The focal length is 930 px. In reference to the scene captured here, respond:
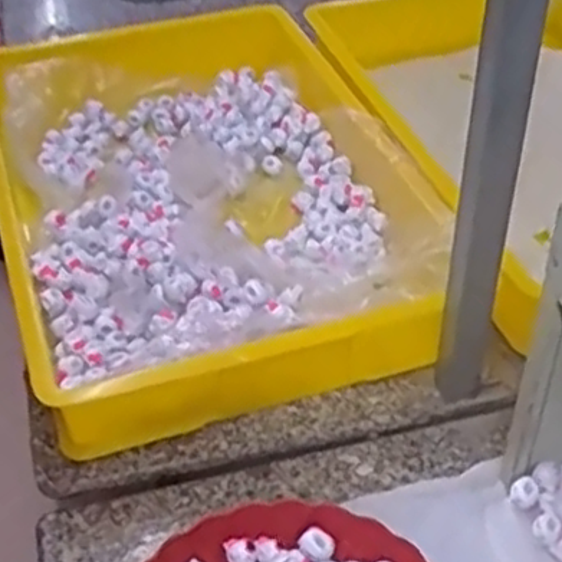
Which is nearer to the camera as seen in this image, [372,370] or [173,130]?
[372,370]

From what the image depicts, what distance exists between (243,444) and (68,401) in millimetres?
166

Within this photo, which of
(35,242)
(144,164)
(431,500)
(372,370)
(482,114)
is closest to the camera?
(482,114)

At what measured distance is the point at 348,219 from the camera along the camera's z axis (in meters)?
1.009

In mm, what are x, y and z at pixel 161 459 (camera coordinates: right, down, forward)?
(-103, 154, 803)

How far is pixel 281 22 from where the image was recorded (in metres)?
1.189

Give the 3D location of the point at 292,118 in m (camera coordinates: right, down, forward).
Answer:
(0.014, -0.200, 1.139)

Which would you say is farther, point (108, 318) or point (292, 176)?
point (292, 176)

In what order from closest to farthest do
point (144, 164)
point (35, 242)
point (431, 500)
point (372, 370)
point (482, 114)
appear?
point (482, 114), point (431, 500), point (372, 370), point (35, 242), point (144, 164)

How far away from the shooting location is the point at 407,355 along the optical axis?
86.2 cm

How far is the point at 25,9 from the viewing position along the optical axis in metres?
1.600

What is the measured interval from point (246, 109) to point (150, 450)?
510 mm

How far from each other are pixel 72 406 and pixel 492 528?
1.134ft

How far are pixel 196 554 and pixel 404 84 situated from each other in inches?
30.73

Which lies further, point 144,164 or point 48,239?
point 144,164

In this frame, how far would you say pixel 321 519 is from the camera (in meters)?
0.708

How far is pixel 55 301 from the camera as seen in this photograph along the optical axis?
902 millimetres

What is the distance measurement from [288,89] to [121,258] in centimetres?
38.9

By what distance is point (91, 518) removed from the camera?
0.767 m

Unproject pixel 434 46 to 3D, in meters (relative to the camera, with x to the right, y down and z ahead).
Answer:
(0.208, -0.317, 1.250)

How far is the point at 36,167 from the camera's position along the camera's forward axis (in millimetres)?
1097

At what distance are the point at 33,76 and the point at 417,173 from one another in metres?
0.508

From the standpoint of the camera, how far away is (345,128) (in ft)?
3.535
